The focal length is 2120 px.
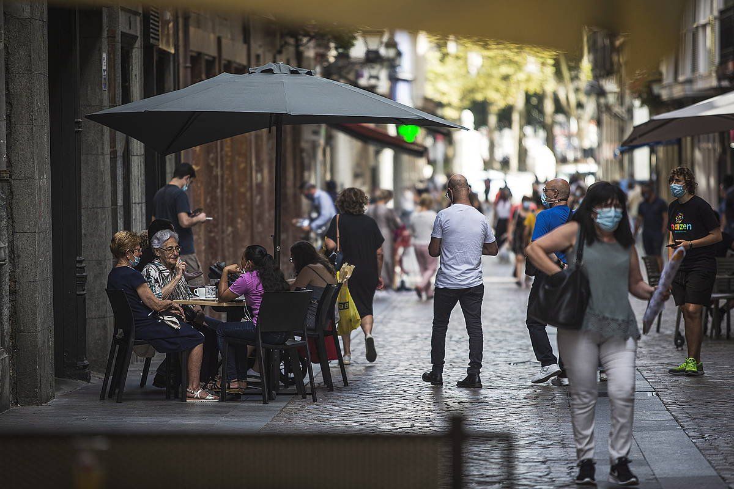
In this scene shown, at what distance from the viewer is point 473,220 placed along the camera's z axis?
18.2 meters

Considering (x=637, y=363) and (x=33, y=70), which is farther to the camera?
(x=637, y=363)

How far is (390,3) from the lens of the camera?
210 centimetres

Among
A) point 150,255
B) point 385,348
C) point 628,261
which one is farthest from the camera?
point 385,348

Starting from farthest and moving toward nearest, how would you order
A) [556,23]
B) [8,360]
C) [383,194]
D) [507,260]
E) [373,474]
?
[507,260]
[383,194]
[8,360]
[373,474]
[556,23]

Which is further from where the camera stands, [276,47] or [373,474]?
[276,47]

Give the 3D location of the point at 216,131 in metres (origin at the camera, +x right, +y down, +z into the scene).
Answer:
(-1.39, -1.05, 19.61)

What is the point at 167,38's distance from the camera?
2627cm

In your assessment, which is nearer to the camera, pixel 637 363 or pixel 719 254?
pixel 637 363

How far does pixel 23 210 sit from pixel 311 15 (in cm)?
1398

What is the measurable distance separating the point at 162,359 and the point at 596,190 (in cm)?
1273

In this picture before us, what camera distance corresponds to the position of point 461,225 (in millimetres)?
18219

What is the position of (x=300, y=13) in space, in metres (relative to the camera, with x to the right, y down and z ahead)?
(-0.07, -0.24, 2.20)

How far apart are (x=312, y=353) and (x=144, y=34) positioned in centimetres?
700

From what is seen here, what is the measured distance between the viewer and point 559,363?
1887 centimetres

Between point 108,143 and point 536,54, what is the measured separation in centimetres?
1927

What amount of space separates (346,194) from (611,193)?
12.0m

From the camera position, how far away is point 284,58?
45437 mm

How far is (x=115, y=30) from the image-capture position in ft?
70.8

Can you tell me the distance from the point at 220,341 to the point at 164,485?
1238cm

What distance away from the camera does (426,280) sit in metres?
36.1

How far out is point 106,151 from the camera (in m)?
21.0

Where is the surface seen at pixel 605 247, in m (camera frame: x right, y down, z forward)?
(1.23, 0.01, 10.90)
